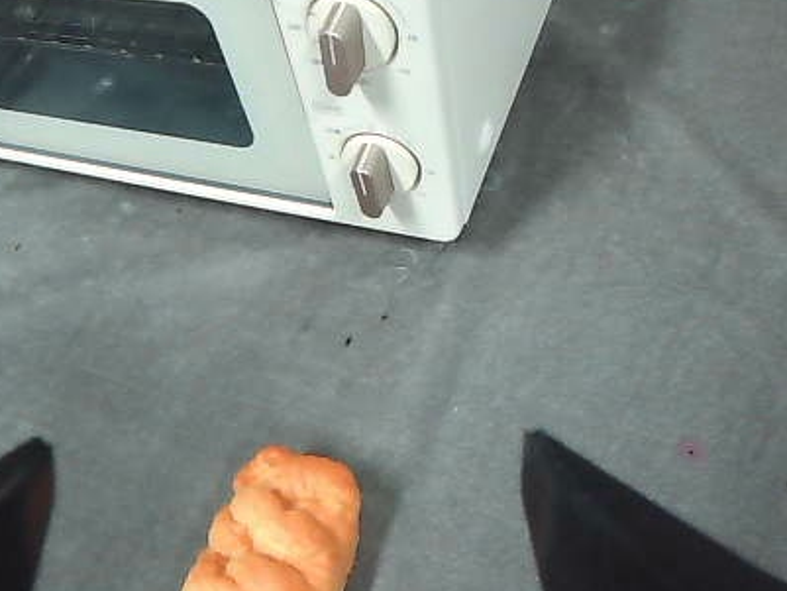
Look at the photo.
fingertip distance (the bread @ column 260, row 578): 23 cm
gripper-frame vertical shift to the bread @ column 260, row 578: 16 cm down
